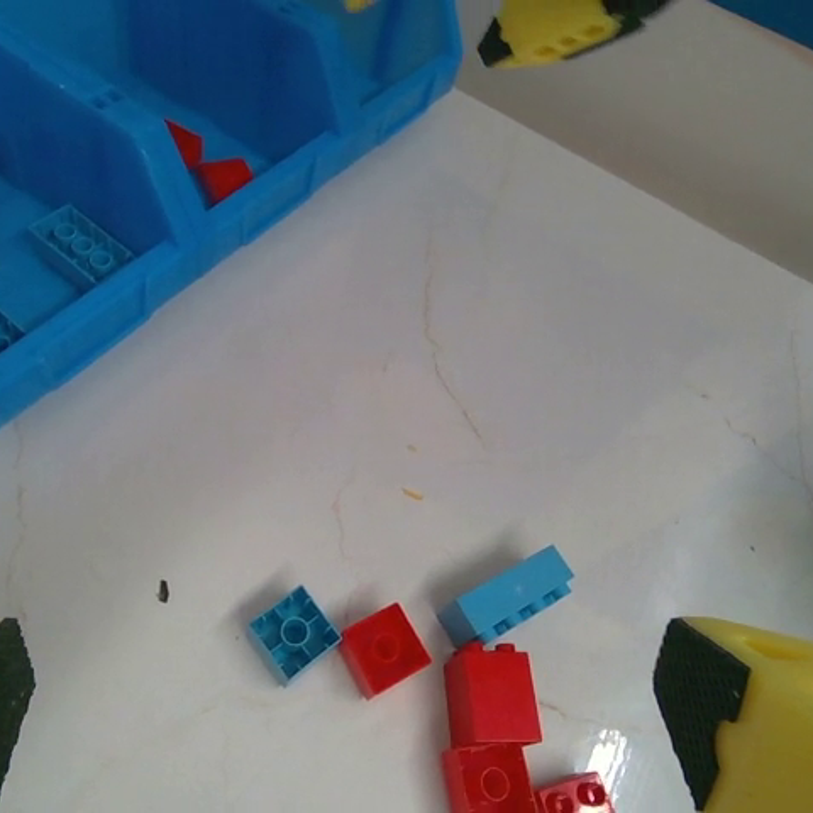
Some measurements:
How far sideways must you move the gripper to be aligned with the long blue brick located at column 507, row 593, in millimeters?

84 mm right

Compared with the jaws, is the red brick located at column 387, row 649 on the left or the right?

Right

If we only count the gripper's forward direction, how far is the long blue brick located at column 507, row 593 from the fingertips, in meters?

Approximately 0.183 m

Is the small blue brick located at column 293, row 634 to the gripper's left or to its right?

Left

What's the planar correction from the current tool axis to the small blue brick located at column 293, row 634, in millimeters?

19 mm left / 162 mm down

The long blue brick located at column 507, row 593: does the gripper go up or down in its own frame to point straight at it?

Down

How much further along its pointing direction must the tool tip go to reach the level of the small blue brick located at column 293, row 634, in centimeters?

Approximately 16.7 cm

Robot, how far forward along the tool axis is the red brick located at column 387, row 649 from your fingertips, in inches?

Approximately 6.4 in

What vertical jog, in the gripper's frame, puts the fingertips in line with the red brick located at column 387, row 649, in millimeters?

165 mm down

